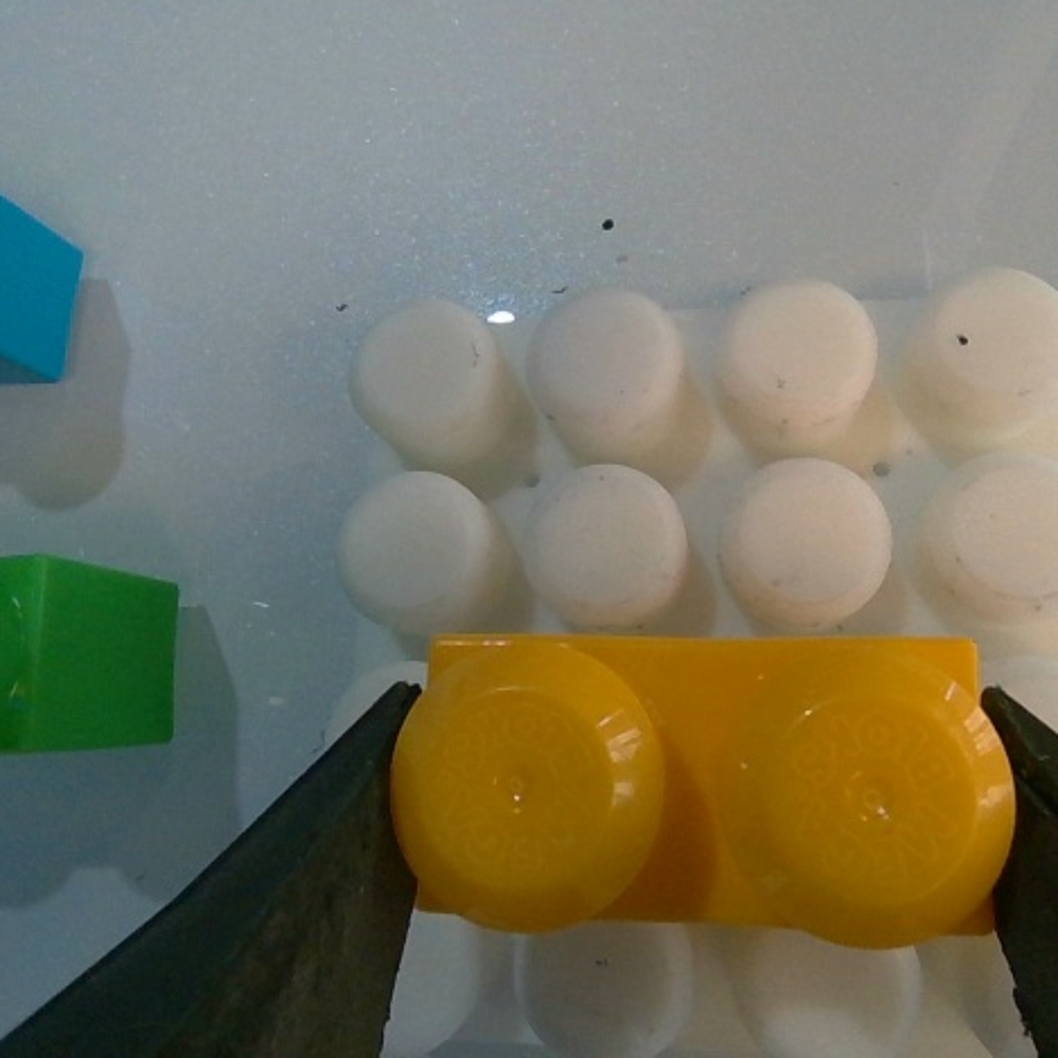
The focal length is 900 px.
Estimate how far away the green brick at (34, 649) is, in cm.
13.8
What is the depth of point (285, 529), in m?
0.177
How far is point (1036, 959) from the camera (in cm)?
8.4
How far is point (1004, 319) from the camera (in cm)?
13.8
